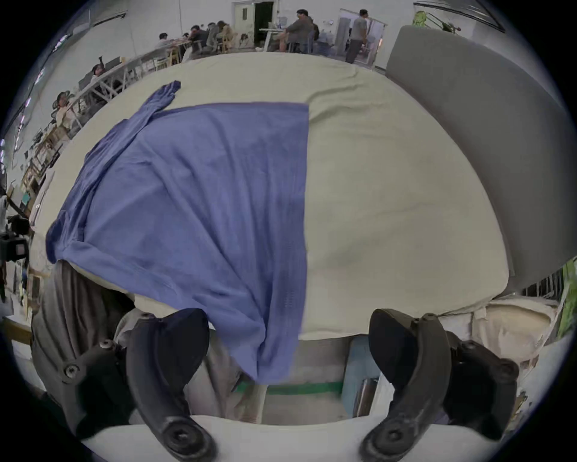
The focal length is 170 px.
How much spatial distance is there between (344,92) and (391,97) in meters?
0.28

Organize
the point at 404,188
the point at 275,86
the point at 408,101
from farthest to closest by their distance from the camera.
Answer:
the point at 408,101 > the point at 275,86 > the point at 404,188

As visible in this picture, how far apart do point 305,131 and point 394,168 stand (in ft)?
0.56

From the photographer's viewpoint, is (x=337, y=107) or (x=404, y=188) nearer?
(x=404, y=188)

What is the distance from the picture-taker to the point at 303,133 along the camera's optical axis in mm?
266

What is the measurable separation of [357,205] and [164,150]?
0.34 m

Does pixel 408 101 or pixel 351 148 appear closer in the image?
pixel 351 148

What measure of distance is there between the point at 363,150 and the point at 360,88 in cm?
44.3

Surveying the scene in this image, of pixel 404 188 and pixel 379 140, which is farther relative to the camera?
pixel 379 140

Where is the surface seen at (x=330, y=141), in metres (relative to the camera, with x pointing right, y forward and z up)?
(0.070, 0.257, 0.151)

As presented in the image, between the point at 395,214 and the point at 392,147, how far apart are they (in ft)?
0.52

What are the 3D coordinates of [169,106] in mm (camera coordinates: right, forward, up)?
(-325, 307, 340)

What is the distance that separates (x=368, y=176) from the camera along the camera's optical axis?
0.23 metres

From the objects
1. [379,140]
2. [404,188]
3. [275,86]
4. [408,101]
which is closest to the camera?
[404,188]

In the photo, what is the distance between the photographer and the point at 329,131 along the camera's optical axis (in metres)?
0.27

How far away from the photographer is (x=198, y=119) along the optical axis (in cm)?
26.5

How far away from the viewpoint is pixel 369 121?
0.31 m

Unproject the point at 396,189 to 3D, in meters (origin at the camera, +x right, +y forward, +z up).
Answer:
(0.170, 0.229, 0.065)

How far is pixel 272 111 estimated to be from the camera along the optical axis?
283mm

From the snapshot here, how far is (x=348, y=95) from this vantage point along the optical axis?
37.9 cm

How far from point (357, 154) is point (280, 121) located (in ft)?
0.49

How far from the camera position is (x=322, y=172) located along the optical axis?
23.0 centimetres

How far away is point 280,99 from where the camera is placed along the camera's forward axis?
1.039 feet
